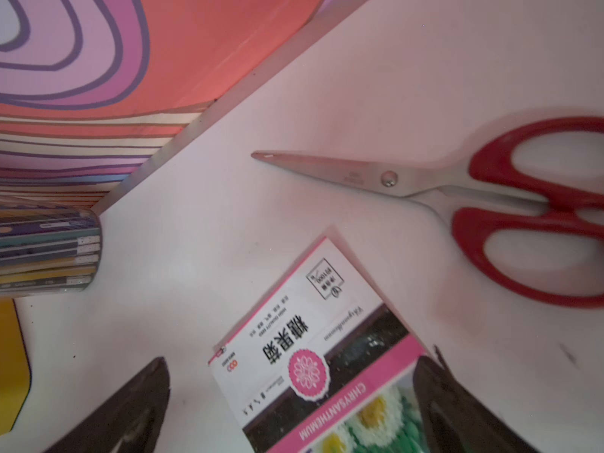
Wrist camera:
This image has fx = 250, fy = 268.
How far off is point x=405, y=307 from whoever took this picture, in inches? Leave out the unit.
4.8
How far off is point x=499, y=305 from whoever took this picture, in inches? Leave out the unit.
4.2
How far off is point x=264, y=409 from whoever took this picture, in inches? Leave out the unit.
5.9
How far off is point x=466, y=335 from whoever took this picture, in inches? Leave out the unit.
4.4
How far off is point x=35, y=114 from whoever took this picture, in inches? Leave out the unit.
7.6
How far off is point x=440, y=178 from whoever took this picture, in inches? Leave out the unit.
4.5
